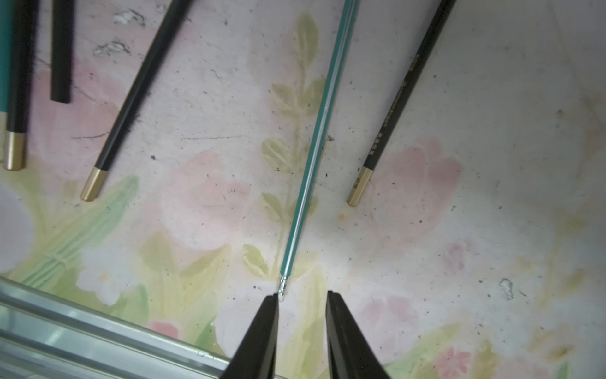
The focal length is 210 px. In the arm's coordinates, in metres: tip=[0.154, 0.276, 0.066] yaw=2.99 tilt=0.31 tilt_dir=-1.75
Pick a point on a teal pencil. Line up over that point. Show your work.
Teal pencil: at (315, 147)
Going straight down, the gripper lands at: (300, 249)
Offset right in the image ≈ 0.008 m
Offset up in the image ≈ 0.066 m
Image right, in the arm's axes = (cos(yaw), sin(yaw)) = (cos(2.99), sin(2.99)) = (-0.989, 0.151)
Image up, in the arm's axes = (-sin(yaw), cos(yaw)) = (-0.151, -0.989)
Move = offset right · image right + offset up · image up = 0.008 · (-0.989, 0.151) + 0.066 · (-0.151, -0.989) = (-0.018, -0.064) m
Goal = tip + move = (0.154, 0.276) + (-0.018, -0.064) = (0.136, 0.212) m
Length of the move = √((-0.018)² + (-0.064)²) = 0.066 m
Lined up to begin with (within 0.02 m)? 0.066 ≥ 0.02, so no
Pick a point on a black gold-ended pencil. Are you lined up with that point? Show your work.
Black gold-ended pencil: at (393, 108)
Going straight down, the gripper lands at: (300, 249)
Offset right in the image ≈ 0.054 m
Offset up in the image ≈ 0.087 m
Image right, in the arm's axes = (cos(yaw), sin(yaw)) = (cos(2.99), sin(2.99)) = (-0.989, 0.151)
Image up, in the arm's axes = (-sin(yaw), cos(yaw)) = (-0.151, -0.989)
Move = offset right · image right + offset up · image up = 0.054 · (-0.989, 0.151) + 0.087 · (-0.151, -0.989) = (-0.067, -0.078) m
Goal = tip + move = (0.154, 0.276) + (-0.067, -0.078) = (0.087, 0.198) m
Length of the move = √((-0.067)² + (-0.078)²) = 0.103 m
Lined up (within 0.02 m)? 0.103 ≥ 0.02, so no
